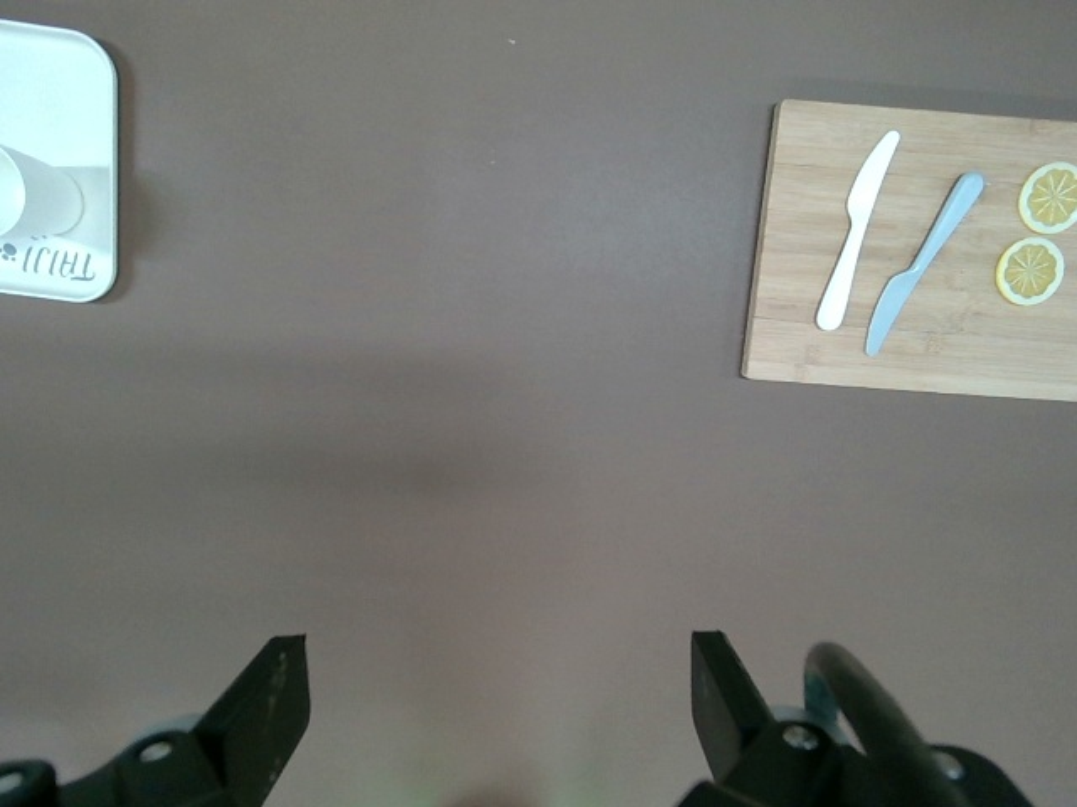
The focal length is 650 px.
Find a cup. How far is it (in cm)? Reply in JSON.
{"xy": [39, 194], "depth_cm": 50.0}
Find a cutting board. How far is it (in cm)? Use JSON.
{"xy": [960, 340], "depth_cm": 59.0}
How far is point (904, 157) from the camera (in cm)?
56.1
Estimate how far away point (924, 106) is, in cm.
56.1
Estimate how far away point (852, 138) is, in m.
0.56
